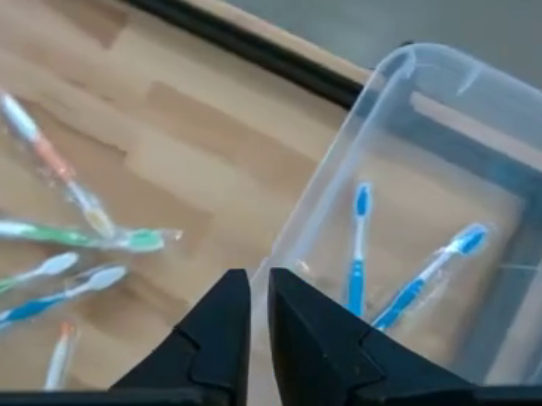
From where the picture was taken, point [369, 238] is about four hundred fifteen millimetres away.
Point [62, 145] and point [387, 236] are two hundred ninety-eight millimetres apart.
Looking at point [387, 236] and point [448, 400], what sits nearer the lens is point [448, 400].
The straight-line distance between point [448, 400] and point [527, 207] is four hundred twenty-nine millimetres.
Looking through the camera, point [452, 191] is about four hundred twenty-four millimetres away.
